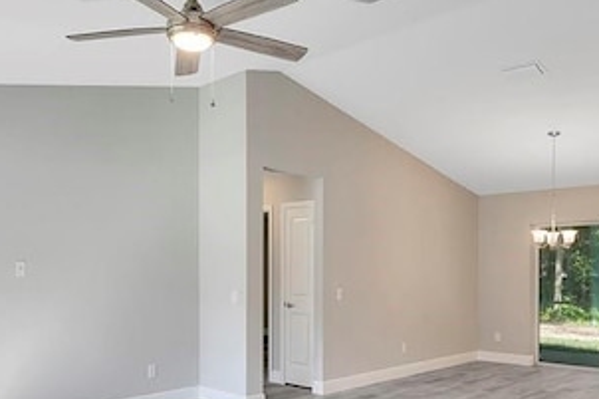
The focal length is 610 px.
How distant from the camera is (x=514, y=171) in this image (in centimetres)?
857

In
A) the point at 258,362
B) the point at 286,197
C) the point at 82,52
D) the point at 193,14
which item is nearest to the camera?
the point at 193,14

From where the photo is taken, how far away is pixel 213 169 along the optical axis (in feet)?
20.5

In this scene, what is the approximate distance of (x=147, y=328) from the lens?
5.74 meters

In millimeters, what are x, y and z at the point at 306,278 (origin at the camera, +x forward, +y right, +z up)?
(7024, 69, -945)

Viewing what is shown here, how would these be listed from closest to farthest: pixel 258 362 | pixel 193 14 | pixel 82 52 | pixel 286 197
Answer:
pixel 193 14 → pixel 82 52 → pixel 258 362 → pixel 286 197

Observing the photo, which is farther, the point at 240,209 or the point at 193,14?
the point at 240,209

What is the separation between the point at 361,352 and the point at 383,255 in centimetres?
126

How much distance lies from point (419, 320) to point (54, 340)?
192 inches

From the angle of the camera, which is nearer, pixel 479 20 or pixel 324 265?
pixel 479 20

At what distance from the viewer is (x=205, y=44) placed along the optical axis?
3.42 meters

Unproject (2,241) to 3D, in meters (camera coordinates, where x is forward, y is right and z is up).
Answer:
(4.84, -2.45, -0.35)

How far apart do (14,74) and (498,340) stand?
759 cm

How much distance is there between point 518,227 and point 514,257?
1.47 ft

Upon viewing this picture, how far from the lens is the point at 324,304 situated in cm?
668

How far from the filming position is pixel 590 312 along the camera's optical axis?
340 inches

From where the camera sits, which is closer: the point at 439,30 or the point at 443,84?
the point at 439,30

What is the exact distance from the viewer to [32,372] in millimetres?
4902

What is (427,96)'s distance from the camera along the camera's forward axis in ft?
21.8

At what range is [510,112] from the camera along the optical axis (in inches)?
268

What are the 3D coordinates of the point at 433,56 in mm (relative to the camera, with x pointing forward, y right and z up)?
(5762, 1189, 1255)

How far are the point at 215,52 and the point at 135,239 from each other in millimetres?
1872

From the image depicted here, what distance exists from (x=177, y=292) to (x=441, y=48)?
3372 mm
